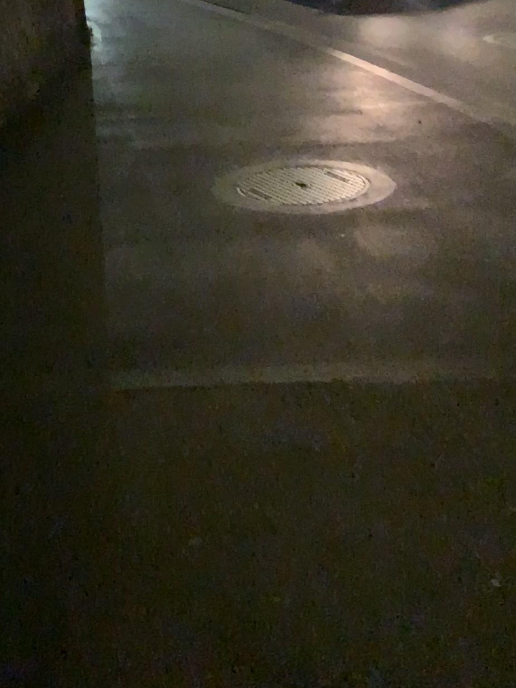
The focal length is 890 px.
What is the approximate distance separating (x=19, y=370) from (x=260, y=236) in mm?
1475

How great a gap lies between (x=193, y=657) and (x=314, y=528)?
0.50m

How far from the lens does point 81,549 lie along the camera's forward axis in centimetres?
220

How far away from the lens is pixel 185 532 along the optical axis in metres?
2.25

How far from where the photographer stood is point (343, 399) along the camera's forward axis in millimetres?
2828

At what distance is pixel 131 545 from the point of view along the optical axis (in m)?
2.21

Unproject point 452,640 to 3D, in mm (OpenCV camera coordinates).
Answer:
(403, 616, 1934)

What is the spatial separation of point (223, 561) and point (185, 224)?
7.93 feet

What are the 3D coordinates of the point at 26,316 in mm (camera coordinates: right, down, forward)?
(-903, -108, 3437)

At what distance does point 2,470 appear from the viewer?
8.19 feet

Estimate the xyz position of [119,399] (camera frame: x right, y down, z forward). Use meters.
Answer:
(-0.45, 0.18, 2.86)

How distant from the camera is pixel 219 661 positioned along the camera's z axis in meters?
1.88

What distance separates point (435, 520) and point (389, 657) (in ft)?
1.57

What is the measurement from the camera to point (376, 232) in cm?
411

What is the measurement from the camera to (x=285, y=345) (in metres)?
3.17

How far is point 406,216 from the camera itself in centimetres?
430
